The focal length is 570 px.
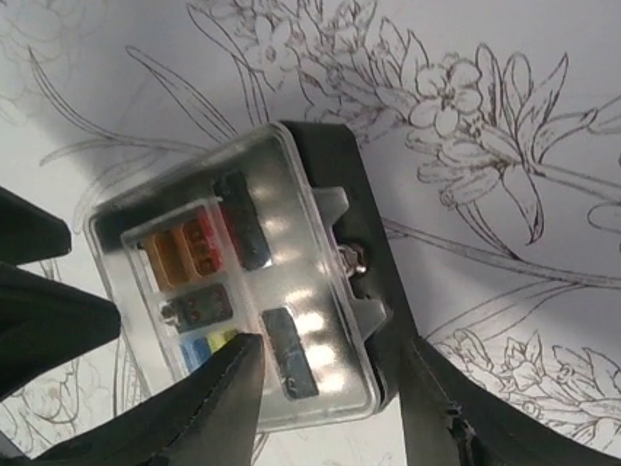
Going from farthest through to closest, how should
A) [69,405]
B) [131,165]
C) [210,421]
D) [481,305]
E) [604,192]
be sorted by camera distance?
[69,405]
[131,165]
[481,305]
[604,192]
[210,421]

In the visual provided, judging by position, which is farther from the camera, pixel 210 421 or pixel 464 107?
pixel 464 107

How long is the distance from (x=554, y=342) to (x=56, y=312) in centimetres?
14.5

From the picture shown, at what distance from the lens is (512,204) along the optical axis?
16.3 cm

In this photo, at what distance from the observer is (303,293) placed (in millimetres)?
154

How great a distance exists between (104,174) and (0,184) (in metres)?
0.069

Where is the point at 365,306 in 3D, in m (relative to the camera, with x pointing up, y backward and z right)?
(-0.020, -0.155, 0.015)

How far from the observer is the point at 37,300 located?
0.527 ft

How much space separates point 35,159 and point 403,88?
0.172 metres

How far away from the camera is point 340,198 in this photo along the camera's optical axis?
0.524 feet

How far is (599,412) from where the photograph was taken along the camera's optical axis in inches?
6.22

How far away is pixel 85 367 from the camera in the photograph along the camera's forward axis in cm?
26.7

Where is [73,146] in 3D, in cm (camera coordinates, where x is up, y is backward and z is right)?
(3.6, -24.7, -9.9)

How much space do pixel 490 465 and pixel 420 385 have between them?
4.1 cm

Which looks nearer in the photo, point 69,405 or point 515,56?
point 515,56

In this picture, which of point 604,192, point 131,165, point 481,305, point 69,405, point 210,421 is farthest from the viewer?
point 69,405

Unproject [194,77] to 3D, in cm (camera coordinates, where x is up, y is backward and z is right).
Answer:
(5.5, -21.1, -4.1)

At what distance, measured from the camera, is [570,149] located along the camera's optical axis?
153 mm

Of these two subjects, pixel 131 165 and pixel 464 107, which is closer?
pixel 464 107

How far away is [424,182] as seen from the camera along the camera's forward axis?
17.5cm

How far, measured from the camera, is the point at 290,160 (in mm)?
150

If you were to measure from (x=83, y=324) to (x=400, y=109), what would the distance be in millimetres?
117

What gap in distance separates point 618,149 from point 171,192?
0.123 metres
